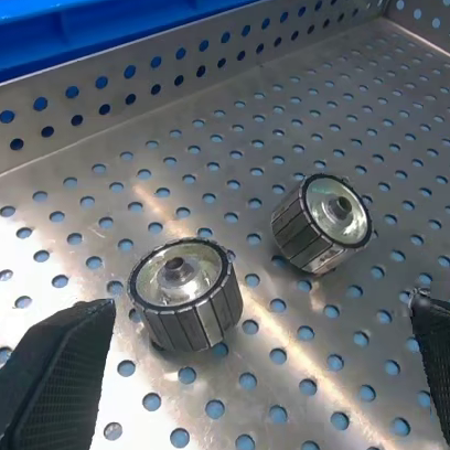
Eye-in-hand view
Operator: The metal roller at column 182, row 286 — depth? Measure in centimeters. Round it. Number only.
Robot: 15
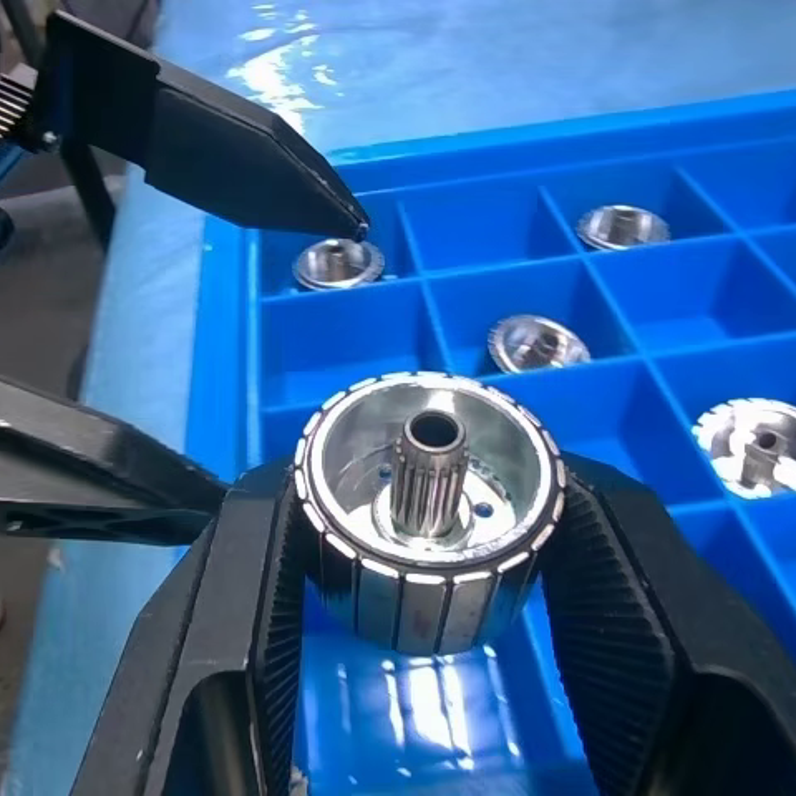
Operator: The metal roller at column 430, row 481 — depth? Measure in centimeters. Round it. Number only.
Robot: 8
